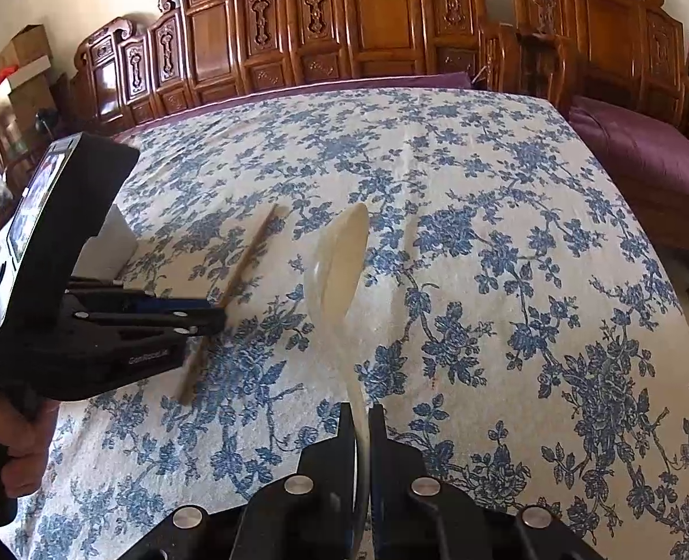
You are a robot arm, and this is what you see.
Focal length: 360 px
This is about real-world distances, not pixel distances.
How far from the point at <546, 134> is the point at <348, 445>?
497 millimetres
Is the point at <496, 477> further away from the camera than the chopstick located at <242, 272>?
no
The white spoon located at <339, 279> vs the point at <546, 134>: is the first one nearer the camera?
yes
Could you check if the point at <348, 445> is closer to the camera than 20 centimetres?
yes
